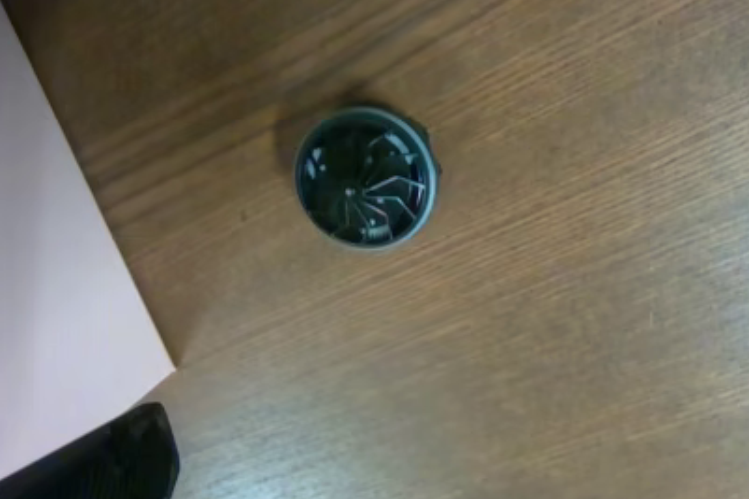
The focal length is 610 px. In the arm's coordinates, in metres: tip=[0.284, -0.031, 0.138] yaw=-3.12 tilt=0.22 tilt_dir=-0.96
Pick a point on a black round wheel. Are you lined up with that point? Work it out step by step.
Black round wheel: at (368, 171)
Going straight down, the gripper lands at: (514, 211)
Error right in the image ≈ -0.052 m
Error up in the image ≈ 0.019 m
Image right, in the arm's axes = (cos(yaw), sin(yaw)) = (cos(-3.12), sin(-3.12)) = (-1.000, -0.022)
Image up, in the arm's axes = (-sin(yaw), cos(yaw)) = (0.022, -1.000)
Move = error right × image right + error up × image up = -0.052 × (-1.000, -0.022) + 0.019 × (0.022, -1.000) = (0.052, -0.018) m
New position = tip + move = (0.284, -0.031) + (0.052, -0.018) = (0.336, -0.049) m
Distance to move = √(0.052² + (-0.018)²) = 0.055 m
Lined up (within 0.02 m)? 0.055 ≥ 0.02, so no
